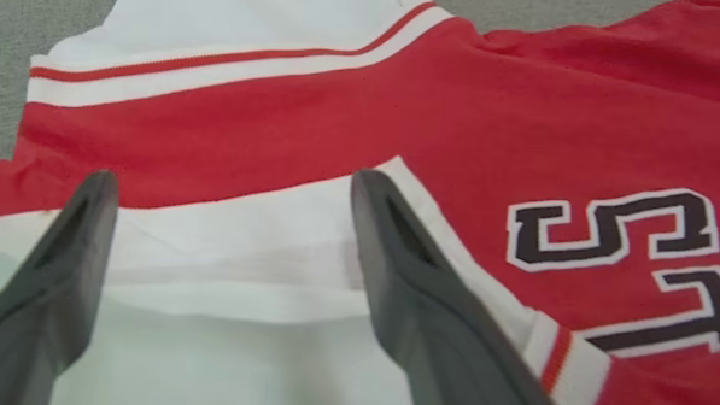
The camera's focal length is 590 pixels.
Pixel <34, 400> is how far from the camera? Roughly is fine.
3 inches

Verify: pixel <636, 42> has smaller depth from the camera than pixel <224, 246>. True or false?
false

Tell me the distance from the viewpoint to pixel <565, 347>. Roughly is fine.
6 inches

Is pixel <398, 16> farther from the camera than pixel <402, 232>, or is it the other way around?
pixel <398, 16>

What's the z-distance of pixel <597, 359> from the camera? Roughly is fine.
6 inches

Distance, pixel <224, 246> to pixel <597, 359>? Roughly is fine.
3 inches

How far off is pixel <34, 400> from pixel <398, 16>? Roughly is fine.
8 inches

